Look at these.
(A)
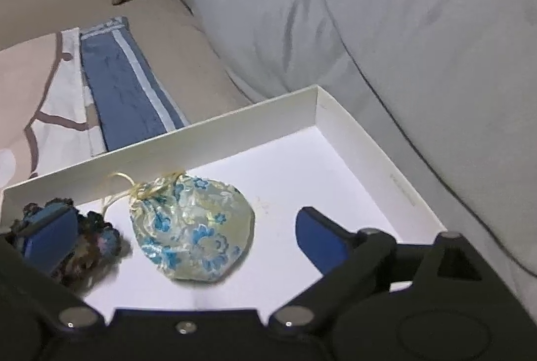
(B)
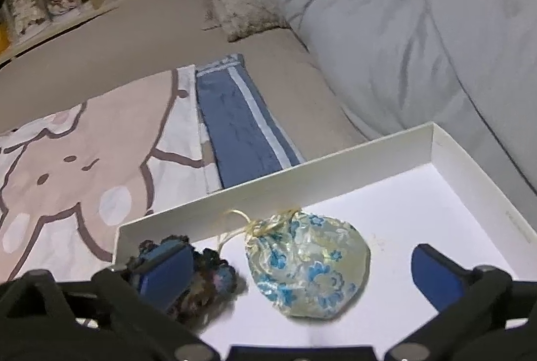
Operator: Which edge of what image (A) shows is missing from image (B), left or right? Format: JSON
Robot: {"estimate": "right"}
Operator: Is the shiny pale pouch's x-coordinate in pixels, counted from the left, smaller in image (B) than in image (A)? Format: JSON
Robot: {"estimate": "no"}
